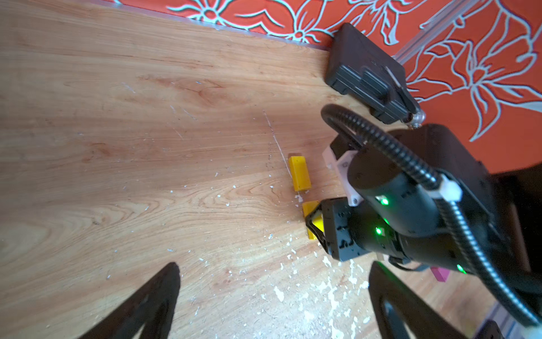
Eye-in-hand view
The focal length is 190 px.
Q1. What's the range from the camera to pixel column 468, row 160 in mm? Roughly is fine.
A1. 129 mm

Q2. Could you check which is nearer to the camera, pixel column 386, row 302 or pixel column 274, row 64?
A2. pixel column 386, row 302

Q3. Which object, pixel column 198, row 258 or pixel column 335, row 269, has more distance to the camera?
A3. pixel column 335, row 269

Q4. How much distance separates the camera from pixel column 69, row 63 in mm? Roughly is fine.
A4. 262 mm

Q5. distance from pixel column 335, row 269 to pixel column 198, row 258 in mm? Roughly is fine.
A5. 224 mm

